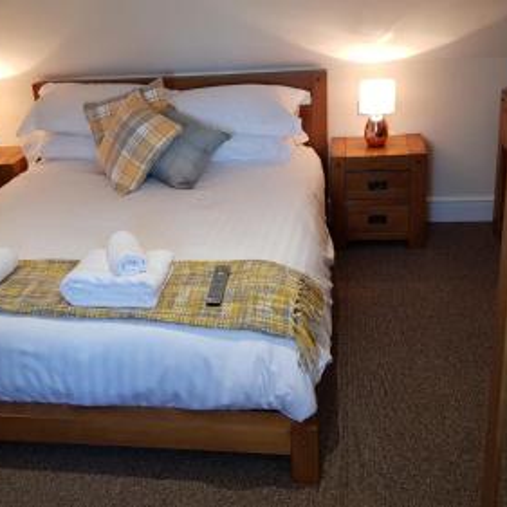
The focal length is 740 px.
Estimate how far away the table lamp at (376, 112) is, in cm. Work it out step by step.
Opposite edges: (376, 77), (376, 148)
Real span ~ 32.9 cm
Apparent span = 148 - 77 = 71 px
Depth = focal length * real span / apparent span = 740 * 32.9 / 71 = 342.9 cm
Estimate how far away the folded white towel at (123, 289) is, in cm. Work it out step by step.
Opposite edges: (62, 279), (166, 278)
Real span ~ 30.6 cm
Apparent span = sqrt((166 - 62)**2 + (279 - 278)**2) = 104 px
Depth = focal length * real span / apparent span = 740 * 30.6 / 104 = 217.7 cm
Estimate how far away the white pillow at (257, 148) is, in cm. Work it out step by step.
Opposite edges: (217, 149), (293, 149)
Real span ~ 35.1 cm
Apparent span = 293 - 217 = 76 px
Depth = focal length * real span / apparent span = 740 * 35.1 / 76 = 341.8 cm
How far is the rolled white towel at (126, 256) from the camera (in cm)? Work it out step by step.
Opposite edges: (126, 230), (126, 276)
Real span ~ 13.5 cm
Apparent span = 276 - 230 = 46 px
Depth = focal length * real span / apparent span = 740 * 13.5 / 46 = 217.2 cm
